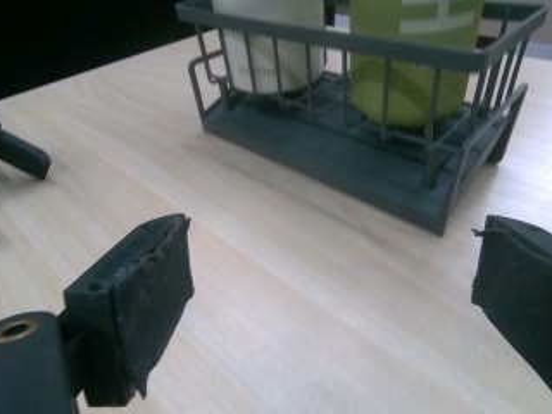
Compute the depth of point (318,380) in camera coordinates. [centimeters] 16.0 cm
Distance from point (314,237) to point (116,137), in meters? 0.233 m
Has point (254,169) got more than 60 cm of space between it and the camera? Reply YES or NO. NO
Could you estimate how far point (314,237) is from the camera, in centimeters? 22.5 cm
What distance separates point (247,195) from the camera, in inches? 10.4 in
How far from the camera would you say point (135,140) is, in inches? 13.7 in
